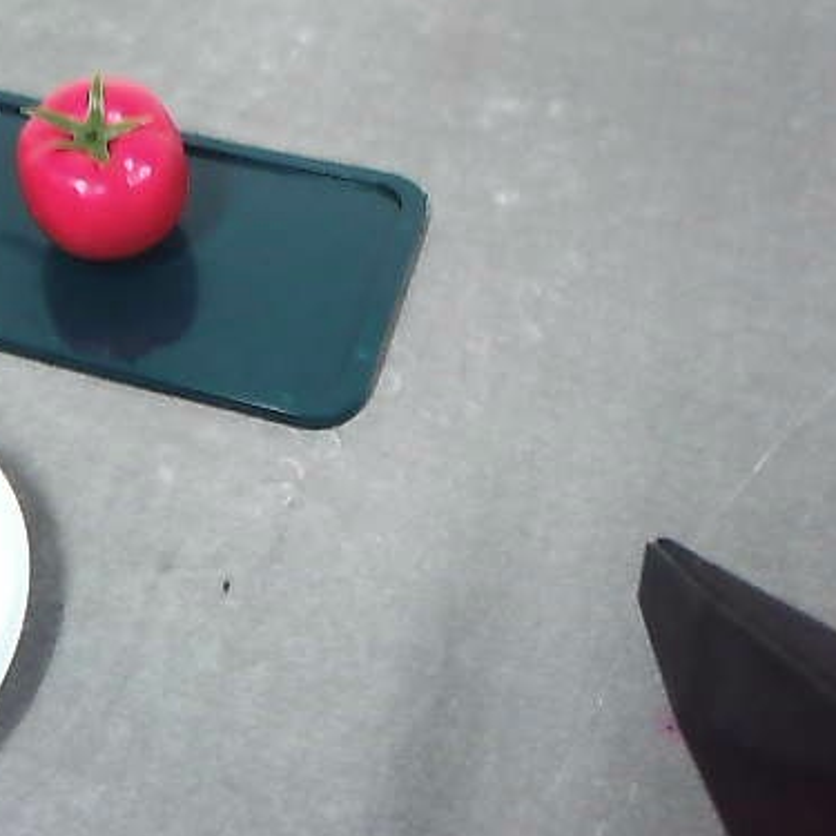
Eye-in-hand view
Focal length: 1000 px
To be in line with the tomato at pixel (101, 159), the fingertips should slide 3 inches to the left.
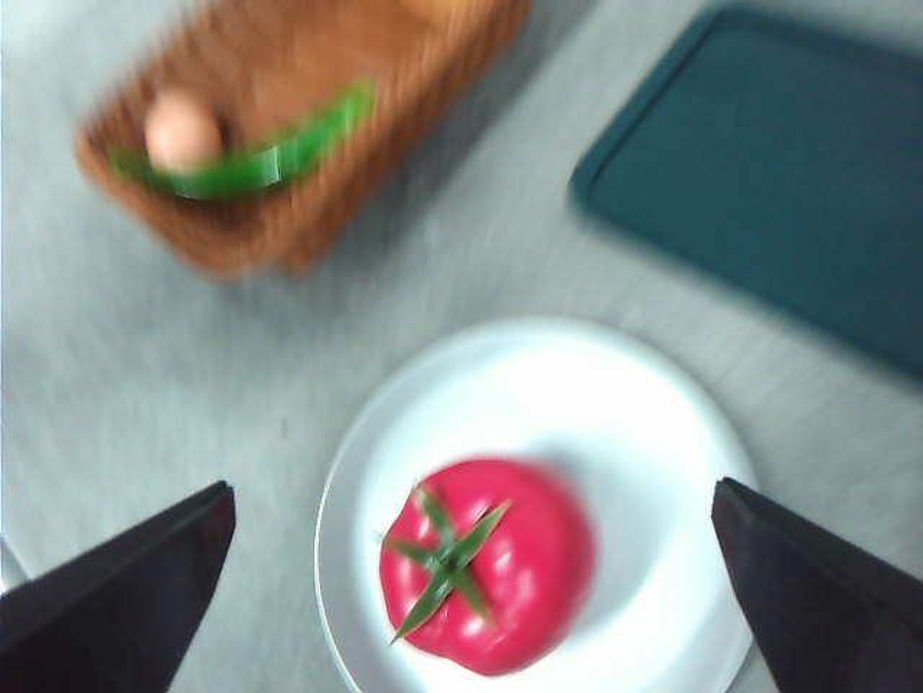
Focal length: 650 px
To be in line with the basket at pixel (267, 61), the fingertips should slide 6 inches to the left.
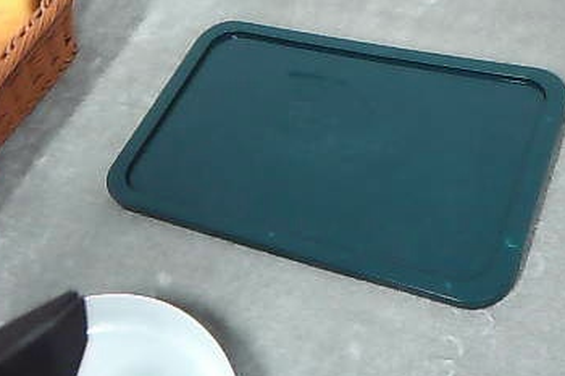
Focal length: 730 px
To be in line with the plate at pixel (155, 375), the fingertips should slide 4 inches to the left.
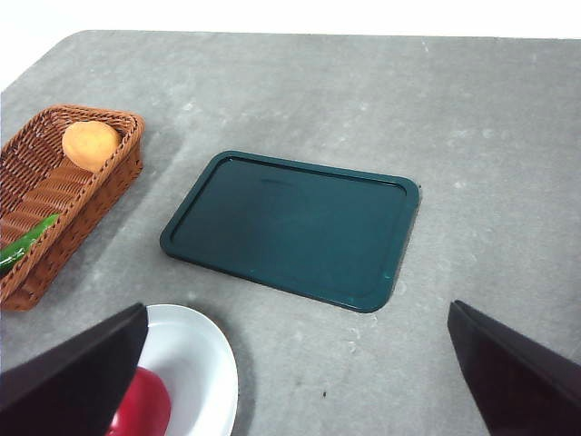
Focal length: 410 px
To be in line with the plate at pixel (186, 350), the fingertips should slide 4 inches to the left.
